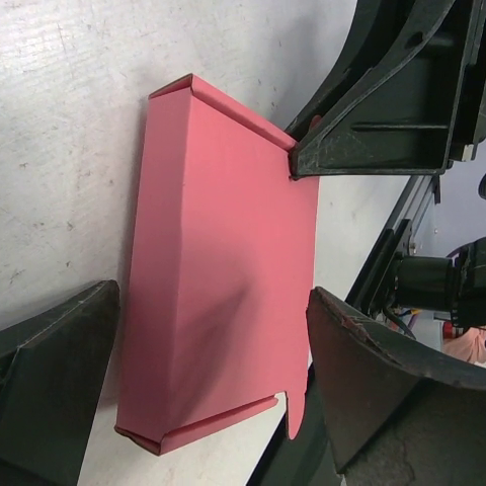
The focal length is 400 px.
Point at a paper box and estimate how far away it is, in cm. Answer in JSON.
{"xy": [220, 284], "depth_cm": 15.2}
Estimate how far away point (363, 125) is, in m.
0.193
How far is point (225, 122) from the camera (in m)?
0.152
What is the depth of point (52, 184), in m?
0.132
